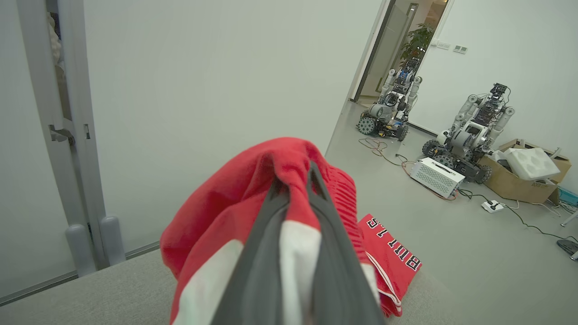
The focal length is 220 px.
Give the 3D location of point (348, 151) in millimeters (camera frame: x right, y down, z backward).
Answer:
(583, -30, -2148)

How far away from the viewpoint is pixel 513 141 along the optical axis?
2.48m

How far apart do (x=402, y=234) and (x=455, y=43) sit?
3.19m

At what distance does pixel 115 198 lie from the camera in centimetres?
55.2

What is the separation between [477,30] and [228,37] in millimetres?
3742

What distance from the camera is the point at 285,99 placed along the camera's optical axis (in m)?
0.80

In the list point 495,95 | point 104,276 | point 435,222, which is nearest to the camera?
point 104,276

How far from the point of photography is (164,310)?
0.30 m

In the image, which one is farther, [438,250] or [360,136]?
[360,136]

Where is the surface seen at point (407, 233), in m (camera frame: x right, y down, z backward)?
(0.696, 0.465, -1.277)

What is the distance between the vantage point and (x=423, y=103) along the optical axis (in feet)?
11.42

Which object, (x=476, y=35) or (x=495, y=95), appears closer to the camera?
(x=495, y=95)

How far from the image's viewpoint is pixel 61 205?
18.72 inches

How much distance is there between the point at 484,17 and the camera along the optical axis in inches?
106.83

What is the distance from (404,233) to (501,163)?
1683 millimetres

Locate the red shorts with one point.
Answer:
[216, 211]

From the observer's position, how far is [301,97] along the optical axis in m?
0.85

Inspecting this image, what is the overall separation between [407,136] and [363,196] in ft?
6.83
